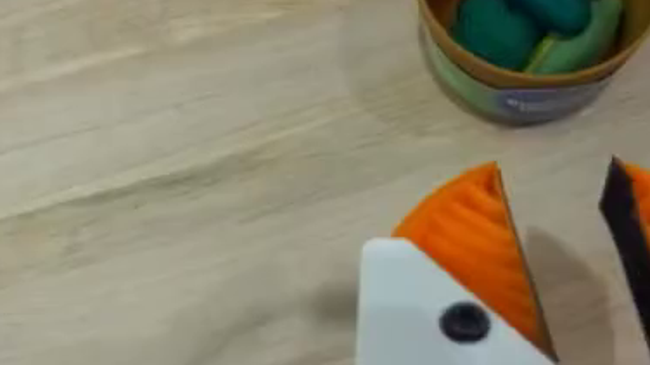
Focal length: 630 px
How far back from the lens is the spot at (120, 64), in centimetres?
42.4 centimetres

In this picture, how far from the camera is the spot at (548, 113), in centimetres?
35.0 centimetres

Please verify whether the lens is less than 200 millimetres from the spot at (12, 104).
No

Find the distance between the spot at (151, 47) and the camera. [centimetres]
42.2 centimetres

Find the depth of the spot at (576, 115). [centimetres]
38.0 centimetres

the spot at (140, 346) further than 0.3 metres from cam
Yes

